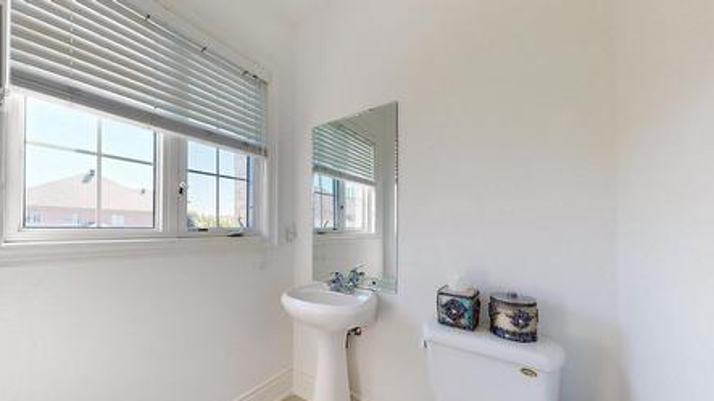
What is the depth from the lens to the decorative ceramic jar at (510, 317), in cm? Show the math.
Edges: (514, 292), (514, 341)
Physical size across the view ≈ 17.1 cm
Apparent size = 341 - 292 = 49 px
Focal length ≈ 270 px
Distance = focal length * physical size / apparent size = 270 * 17.1 / 49 = 94.2 cm
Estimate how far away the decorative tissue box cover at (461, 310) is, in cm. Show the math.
Edges: (469, 288), (469, 330)
Physical size across the view ≈ 16.4 cm
Apparent size = 330 - 288 = 42 px
Distance = focal length * physical size / apparent size = 270 * 16.4 / 42 = 105.4 cm
